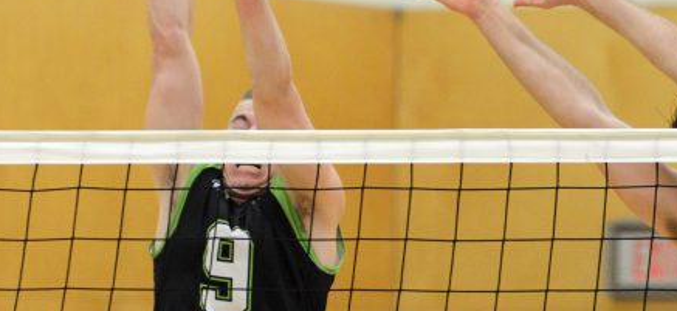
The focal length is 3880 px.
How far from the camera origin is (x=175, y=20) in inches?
463

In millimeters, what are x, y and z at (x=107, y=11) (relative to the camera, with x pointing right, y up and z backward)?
(-1415, 883, -23769)

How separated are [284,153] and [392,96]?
53.7ft

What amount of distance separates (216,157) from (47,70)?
41.8ft

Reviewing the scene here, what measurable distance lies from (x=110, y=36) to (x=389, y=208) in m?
3.32

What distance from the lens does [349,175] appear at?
82.1 feet

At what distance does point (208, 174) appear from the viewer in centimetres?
1116

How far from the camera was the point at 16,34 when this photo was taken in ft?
75.0

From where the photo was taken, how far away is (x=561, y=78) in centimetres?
1121

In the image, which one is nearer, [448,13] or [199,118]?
[199,118]

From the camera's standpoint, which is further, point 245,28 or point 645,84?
point 645,84

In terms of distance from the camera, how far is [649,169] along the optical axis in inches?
446

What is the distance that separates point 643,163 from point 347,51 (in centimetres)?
1501

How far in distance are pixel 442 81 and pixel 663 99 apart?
2.29 metres

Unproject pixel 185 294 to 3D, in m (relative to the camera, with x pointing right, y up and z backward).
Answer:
(-0.43, -0.39, -10.86)

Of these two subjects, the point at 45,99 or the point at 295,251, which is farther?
the point at 45,99

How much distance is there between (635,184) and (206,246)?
4.07 feet

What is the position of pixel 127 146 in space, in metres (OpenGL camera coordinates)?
(-0.59, 0.03, -10.77)

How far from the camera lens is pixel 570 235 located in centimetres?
2478

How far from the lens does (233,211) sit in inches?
434

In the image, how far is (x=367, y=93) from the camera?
2659 centimetres
